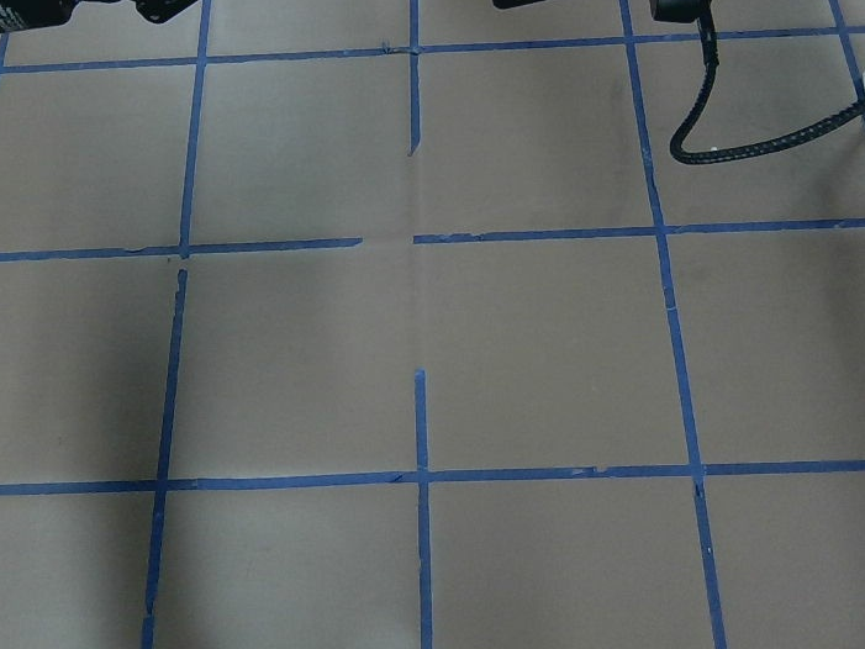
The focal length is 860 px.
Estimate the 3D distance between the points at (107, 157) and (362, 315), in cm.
34.0
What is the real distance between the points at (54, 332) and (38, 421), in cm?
9.0
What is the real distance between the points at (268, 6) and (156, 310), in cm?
39.3
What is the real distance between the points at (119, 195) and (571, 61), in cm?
51.8
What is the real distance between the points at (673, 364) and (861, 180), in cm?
28.6
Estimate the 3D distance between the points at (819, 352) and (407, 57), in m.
0.53
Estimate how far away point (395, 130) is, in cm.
94.1
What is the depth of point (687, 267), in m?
0.86
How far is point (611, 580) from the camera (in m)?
0.74
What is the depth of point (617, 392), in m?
0.81
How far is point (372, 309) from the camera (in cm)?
85.7
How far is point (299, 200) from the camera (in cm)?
90.9
